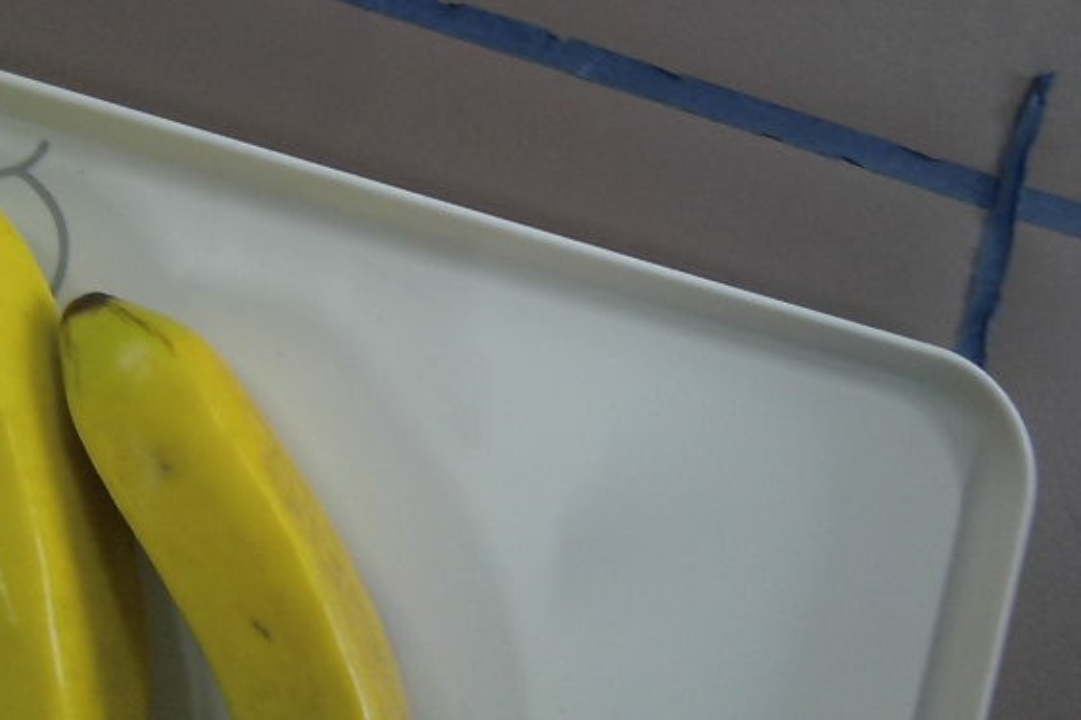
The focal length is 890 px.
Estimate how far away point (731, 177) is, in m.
0.24
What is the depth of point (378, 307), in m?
0.23
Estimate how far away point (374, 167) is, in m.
0.23
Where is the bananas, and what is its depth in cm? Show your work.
Pixel: (217, 527)
Edges: (153, 566), (307, 484)
Apparent size = √((307 − 153)² + (566 − 484)²) = 174 px
Real size ≈ 3.6 cm
Depth = focal length × real size / apparent size = 890 × 3.6 / 174 = 18.4 cm
